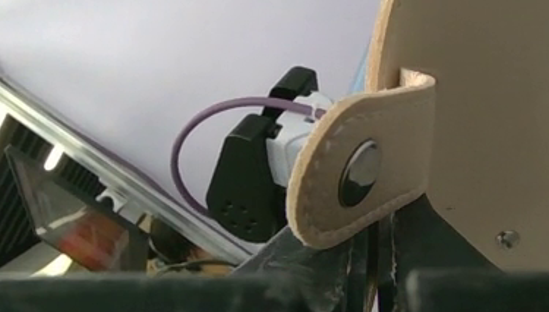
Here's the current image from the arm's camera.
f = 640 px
[request] Need the farther of the point at (x=0, y=199) and the point at (x=164, y=8) from the camera.
(A) the point at (x=0, y=199) (B) the point at (x=164, y=8)
[reply] (A) the point at (x=0, y=199)
[request] Does the camera see the point at (x=327, y=62) from a shorter distance than the point at (x=527, y=170)?
(A) No (B) Yes
[reply] (A) No
[request] Tell me: the point at (x=504, y=88) or the point at (x=82, y=56), which is nearer the camera?
(A) the point at (x=504, y=88) (B) the point at (x=82, y=56)
[reply] (A) the point at (x=504, y=88)
[request] Can you tell how far the point at (x=158, y=242) is from the camera?
(A) 389.5 cm (B) 45.2 cm (C) 190.0 cm (D) 92.6 cm
[reply] (D) 92.6 cm
